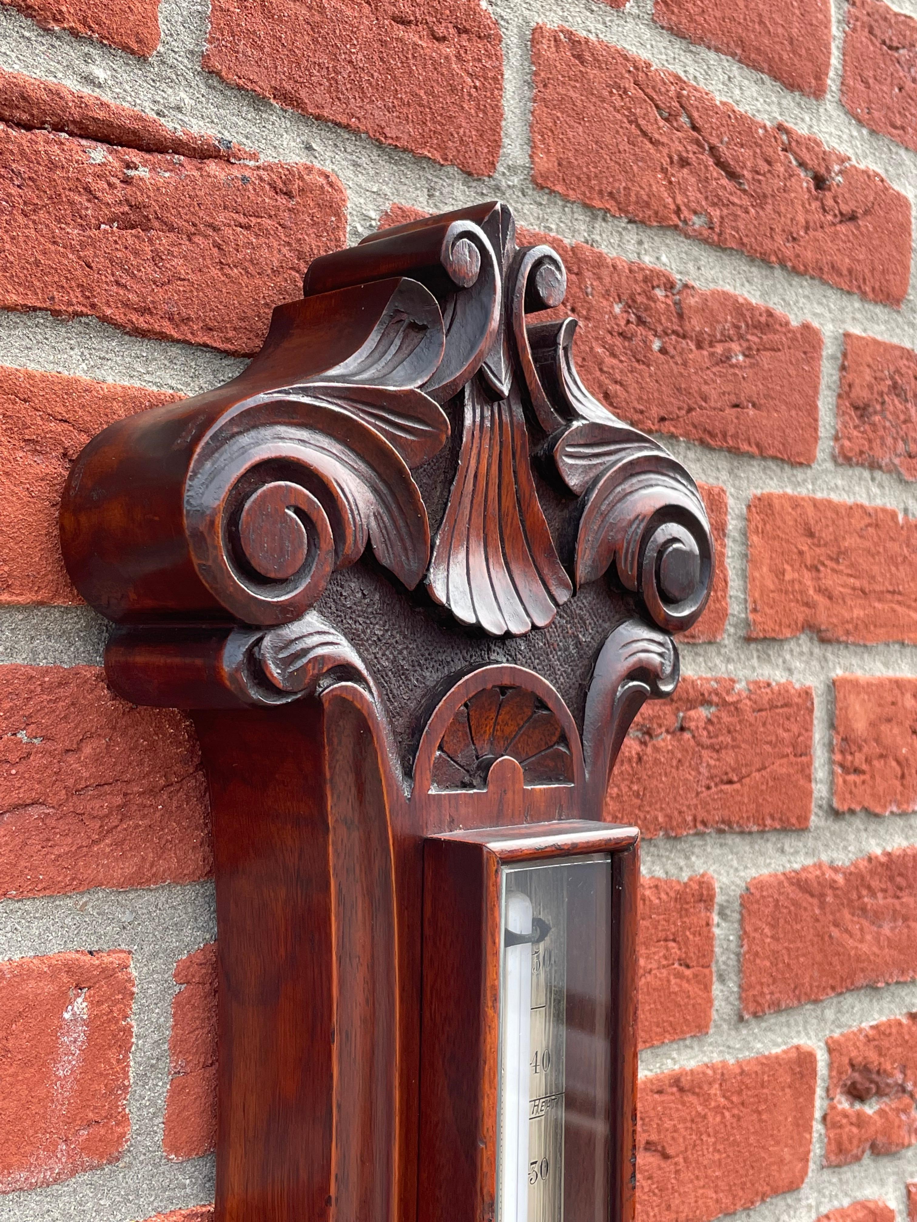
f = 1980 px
<question>Compute the depth of the red brick seen at x=687, y=358 in camera coordinates. Give it in millimetres. Number only.</question>
<answer>683</answer>
<question>I need the length of the carved acanthus leaf seen at x=626, y=495. Give it in millimetres. Number only.</question>
<answer>97</answer>
